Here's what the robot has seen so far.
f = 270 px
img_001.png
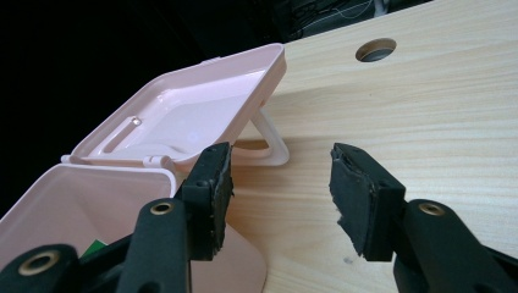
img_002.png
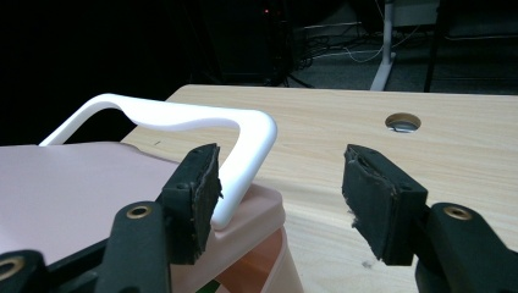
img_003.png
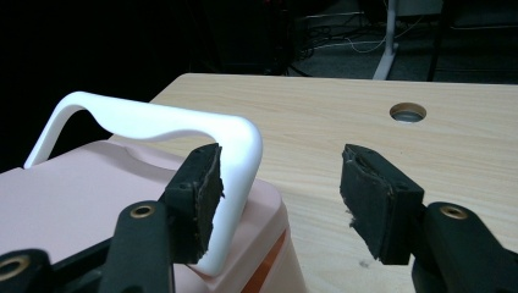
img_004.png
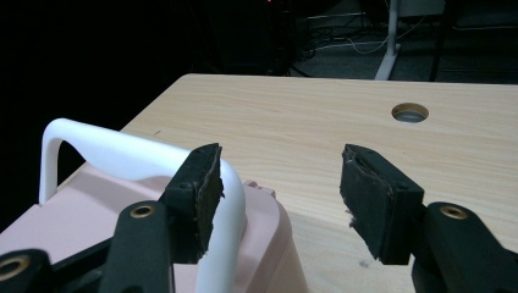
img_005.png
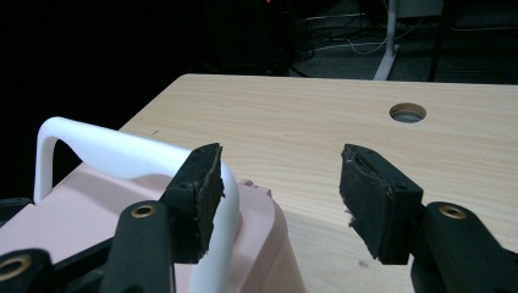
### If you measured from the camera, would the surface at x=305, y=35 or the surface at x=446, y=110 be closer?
surface at x=446, y=110

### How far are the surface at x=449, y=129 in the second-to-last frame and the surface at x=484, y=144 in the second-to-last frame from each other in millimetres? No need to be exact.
44

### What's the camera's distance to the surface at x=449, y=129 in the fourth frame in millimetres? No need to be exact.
362

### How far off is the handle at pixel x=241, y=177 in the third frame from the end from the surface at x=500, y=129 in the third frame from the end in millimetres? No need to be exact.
380

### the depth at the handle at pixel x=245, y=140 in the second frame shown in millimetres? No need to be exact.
162

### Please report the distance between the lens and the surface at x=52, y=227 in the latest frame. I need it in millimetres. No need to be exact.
222

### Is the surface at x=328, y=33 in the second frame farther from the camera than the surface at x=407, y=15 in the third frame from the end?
Yes.

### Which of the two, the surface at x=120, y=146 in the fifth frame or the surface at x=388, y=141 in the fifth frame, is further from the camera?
surface at x=388, y=141 in the fifth frame

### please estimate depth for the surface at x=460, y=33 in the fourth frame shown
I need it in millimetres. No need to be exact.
971

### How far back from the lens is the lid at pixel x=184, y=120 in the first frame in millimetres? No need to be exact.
288

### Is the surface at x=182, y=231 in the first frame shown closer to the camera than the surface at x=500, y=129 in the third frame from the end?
Yes.

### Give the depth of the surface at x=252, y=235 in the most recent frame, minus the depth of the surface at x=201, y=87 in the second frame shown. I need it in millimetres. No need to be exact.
-520

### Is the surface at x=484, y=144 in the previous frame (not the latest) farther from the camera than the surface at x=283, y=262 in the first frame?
Yes.

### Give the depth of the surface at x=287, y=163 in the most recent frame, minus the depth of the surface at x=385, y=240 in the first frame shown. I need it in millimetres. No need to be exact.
315

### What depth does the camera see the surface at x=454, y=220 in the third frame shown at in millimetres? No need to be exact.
61

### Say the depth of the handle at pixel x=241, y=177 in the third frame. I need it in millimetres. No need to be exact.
141

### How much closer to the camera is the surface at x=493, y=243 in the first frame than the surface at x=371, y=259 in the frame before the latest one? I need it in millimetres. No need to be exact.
104

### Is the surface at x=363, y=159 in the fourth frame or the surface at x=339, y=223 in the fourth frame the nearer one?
surface at x=363, y=159 in the fourth frame

